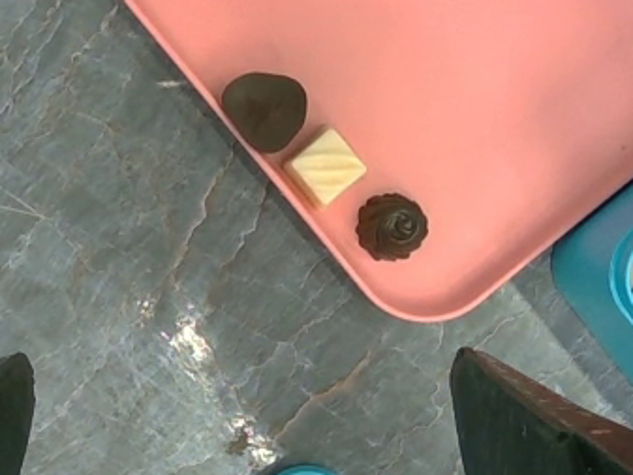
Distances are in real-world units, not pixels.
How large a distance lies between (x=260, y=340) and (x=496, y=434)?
0.673 feet

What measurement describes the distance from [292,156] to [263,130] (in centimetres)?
1.8

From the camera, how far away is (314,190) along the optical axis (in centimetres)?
30.2

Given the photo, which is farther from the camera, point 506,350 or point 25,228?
point 506,350

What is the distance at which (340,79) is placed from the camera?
317 millimetres

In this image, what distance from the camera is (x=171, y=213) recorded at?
31.5cm

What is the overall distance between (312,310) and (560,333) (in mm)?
110

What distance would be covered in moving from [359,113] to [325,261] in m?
0.065

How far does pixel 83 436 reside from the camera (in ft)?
1.033

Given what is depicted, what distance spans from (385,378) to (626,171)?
136 millimetres

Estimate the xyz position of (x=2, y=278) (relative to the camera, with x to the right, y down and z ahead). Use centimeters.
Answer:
(-13.7, 1.8, 30.9)

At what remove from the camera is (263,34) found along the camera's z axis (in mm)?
313

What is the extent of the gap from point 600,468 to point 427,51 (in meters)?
0.254

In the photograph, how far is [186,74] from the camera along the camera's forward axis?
0.981ft

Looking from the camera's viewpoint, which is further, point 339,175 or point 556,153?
point 556,153

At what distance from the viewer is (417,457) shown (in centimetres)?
33.0

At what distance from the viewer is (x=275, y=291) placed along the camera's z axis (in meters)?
0.321

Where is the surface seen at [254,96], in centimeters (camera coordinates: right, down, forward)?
(-2.5, -5.6, 29.5)

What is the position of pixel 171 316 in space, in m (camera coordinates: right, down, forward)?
(-0.063, 0.034, 0.317)

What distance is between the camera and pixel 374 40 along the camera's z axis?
1.044 feet
